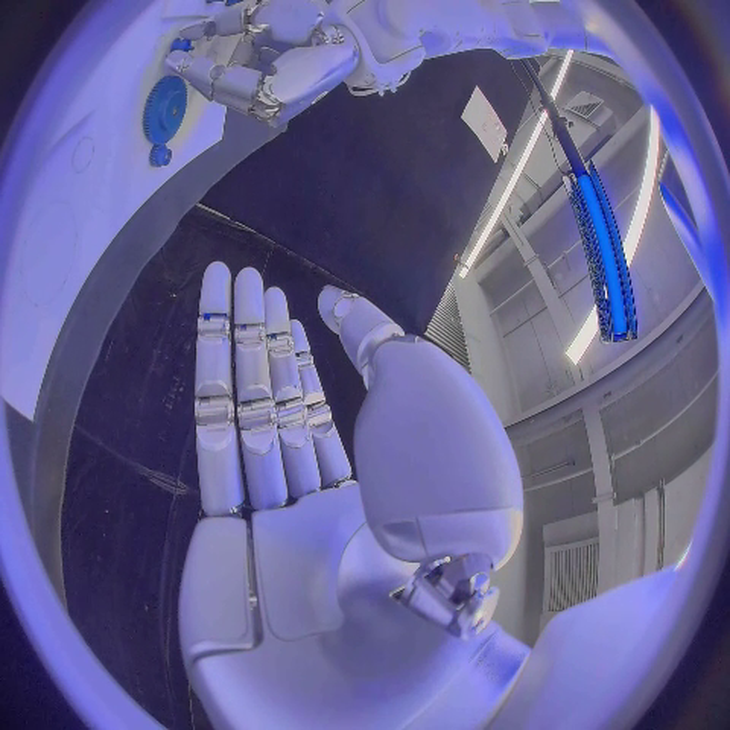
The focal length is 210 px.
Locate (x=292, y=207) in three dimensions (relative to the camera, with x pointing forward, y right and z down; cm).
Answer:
(73.8, -26.9, -52.5)

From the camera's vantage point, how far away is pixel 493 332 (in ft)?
8.21

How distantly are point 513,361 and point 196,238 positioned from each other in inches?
134.73

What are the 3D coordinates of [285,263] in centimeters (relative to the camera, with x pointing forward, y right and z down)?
(81.1, -31.0, -34.6)

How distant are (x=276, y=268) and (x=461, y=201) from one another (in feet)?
3.05

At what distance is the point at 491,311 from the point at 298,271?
2997 millimetres

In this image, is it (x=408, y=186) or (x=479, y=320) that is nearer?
(x=408, y=186)

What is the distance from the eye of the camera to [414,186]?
30.42 inches

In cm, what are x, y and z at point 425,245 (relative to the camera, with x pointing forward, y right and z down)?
(92.8, 33.8, -47.5)

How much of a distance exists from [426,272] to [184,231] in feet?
3.79

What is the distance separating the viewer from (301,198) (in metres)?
0.73

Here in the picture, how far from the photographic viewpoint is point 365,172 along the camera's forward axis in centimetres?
71.6

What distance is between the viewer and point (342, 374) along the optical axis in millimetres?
826

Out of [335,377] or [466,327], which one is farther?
[466,327]

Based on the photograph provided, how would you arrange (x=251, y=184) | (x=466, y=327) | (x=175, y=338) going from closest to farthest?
(x=175, y=338), (x=251, y=184), (x=466, y=327)

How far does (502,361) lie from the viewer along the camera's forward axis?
2.39 metres

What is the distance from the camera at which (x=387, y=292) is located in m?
1.02

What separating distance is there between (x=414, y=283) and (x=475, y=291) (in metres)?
2.15

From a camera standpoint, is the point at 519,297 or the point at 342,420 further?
the point at 519,297

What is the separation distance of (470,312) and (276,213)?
219.5cm

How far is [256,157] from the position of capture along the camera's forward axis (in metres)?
0.60

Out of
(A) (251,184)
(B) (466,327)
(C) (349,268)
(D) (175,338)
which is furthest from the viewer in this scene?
(B) (466,327)

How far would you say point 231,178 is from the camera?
2.026 feet
